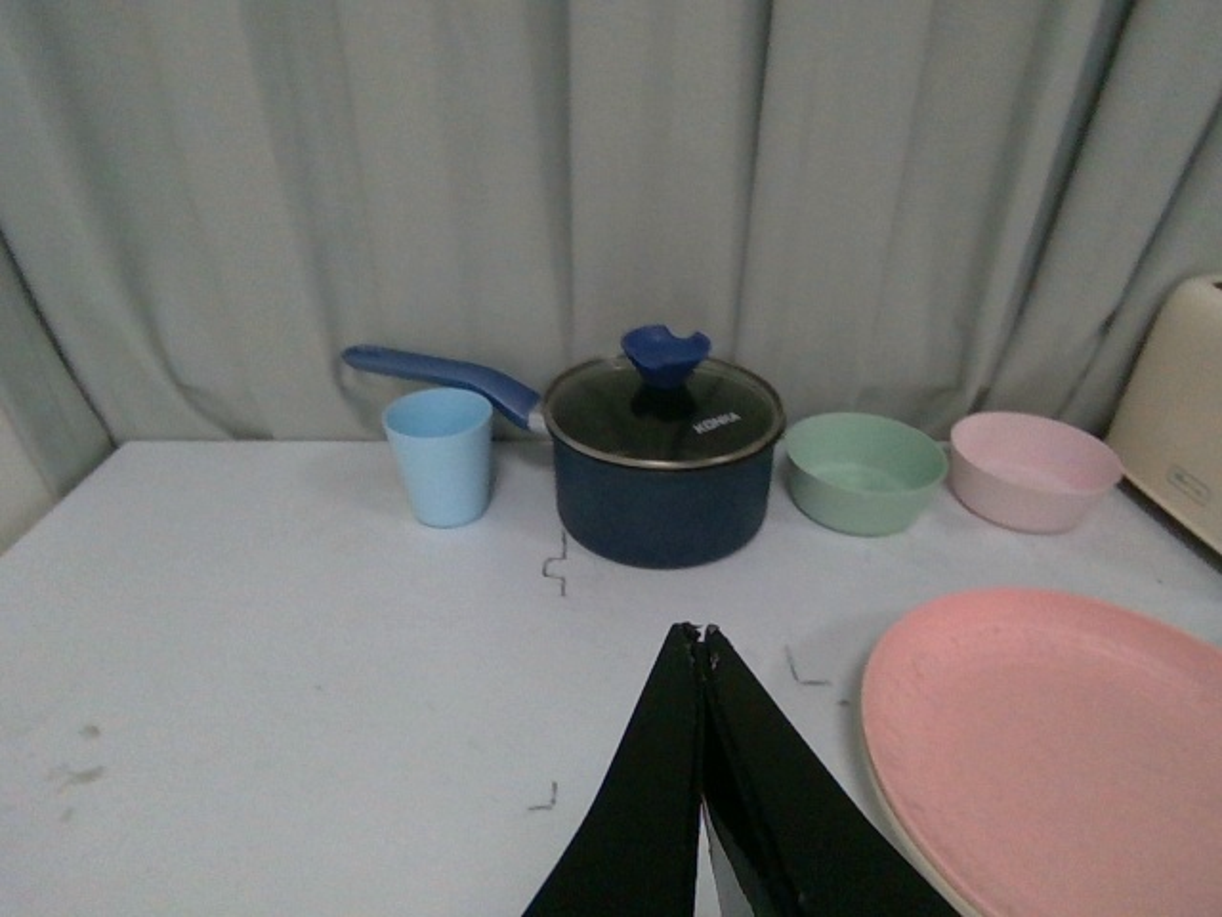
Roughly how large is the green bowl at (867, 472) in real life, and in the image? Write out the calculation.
True size ≈ 11.2 cm
Edge pixels: (789, 474), (946, 474)
Apparent size = 946 − 789 = 157 px
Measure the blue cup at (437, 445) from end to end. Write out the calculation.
True size ≈ 10.1 cm
Edge pixels: (437, 388), (437, 526)
Apparent size = 526 − 388 = 138 px
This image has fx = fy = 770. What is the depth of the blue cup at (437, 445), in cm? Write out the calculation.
Distance = focal length × true size / apparent size = 770 × 10.1 / 138 = 56.4 cm
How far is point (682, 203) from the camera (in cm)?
52.7
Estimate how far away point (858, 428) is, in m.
0.621
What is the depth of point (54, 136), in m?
0.490
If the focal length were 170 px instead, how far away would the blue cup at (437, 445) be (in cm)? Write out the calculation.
Distance = focal length × true size / apparent size = 170 × 10.1 / 138 = 12.4 cm
